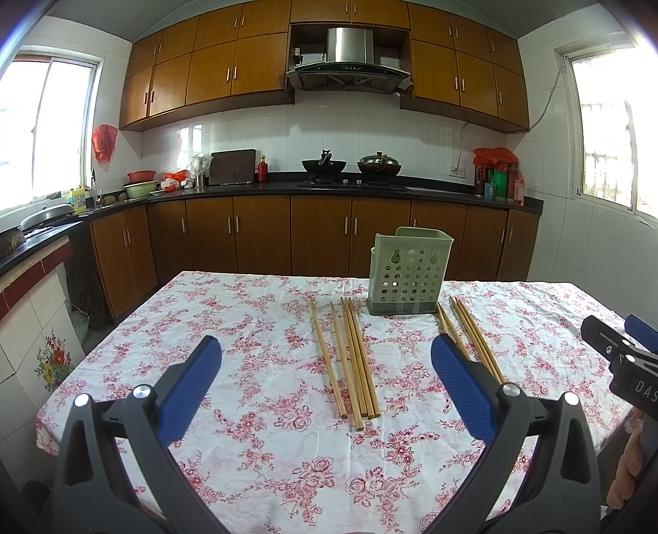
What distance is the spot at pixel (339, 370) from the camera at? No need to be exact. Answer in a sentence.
In this image, the depth of the spot at pixel (339, 370) is roughly 0.3 m.
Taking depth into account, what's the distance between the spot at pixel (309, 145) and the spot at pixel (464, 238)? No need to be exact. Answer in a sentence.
The spot at pixel (464, 238) lies at a distance from the spot at pixel (309, 145) of about 1.3 m.
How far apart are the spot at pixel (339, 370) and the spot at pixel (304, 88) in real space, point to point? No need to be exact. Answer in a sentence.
Going straight from the spot at pixel (339, 370) to the spot at pixel (304, 88) covers 2.0 m.
